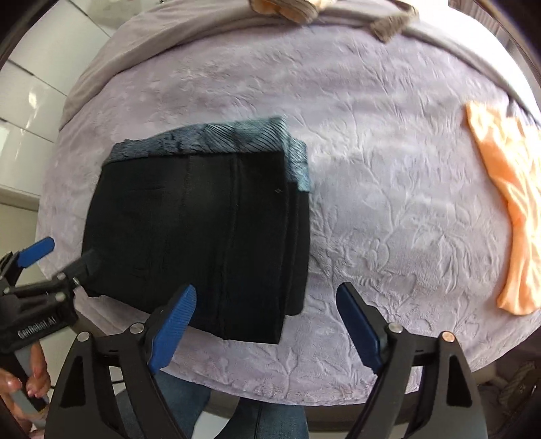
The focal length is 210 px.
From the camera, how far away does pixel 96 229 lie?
193 mm

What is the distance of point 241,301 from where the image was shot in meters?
0.149

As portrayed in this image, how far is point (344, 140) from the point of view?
20.5 centimetres

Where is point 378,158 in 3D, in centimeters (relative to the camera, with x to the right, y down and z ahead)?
(12.1, -7.6, 19.2)

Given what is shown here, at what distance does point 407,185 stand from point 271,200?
0.148 metres

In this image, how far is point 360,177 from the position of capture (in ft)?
0.633

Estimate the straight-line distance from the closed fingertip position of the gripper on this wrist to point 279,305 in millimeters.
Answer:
29

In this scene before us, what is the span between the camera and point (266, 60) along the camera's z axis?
0.770ft

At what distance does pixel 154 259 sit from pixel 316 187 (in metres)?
0.170

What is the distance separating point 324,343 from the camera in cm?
17.8

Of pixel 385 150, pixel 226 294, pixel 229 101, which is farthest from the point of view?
pixel 229 101

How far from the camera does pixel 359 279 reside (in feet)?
0.593

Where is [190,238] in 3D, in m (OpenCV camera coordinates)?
(-0.064, 0.008, 0.168)

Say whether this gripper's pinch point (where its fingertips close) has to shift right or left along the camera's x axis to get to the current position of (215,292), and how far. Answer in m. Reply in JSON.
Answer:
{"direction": "left", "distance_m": 0.040}

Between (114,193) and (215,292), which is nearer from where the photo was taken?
(215,292)

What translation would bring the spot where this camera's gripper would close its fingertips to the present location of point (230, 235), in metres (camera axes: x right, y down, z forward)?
(-0.030, -0.032, 0.034)

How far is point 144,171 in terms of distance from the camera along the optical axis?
192mm

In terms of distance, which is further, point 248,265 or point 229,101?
point 229,101

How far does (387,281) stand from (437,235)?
0.075 meters

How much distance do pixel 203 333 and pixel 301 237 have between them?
147mm

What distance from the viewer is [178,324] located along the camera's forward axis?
0.084 meters

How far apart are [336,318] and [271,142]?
0.563 ft

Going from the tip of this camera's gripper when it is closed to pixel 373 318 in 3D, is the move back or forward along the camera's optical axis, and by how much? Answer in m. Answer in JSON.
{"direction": "back", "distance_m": 0.056}

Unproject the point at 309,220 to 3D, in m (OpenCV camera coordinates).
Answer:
(0.037, -0.008, 0.178)

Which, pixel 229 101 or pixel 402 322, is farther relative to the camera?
pixel 229 101

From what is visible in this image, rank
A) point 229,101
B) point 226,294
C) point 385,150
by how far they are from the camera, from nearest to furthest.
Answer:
1. point 226,294
2. point 385,150
3. point 229,101

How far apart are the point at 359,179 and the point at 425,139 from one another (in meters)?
0.118
